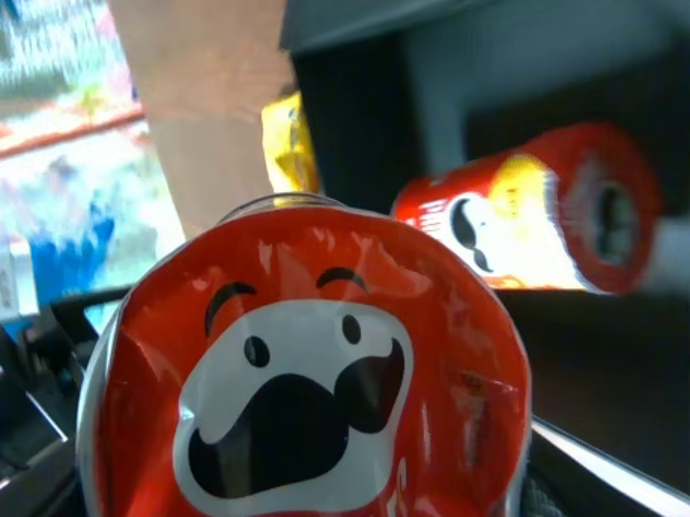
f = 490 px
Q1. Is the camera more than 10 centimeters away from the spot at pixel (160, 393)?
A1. No.

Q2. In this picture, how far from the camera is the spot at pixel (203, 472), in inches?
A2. ~2.5 inches.

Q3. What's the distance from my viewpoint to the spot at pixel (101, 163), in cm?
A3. ~104.6 centimeters.

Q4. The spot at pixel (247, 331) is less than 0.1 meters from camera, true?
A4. Yes.

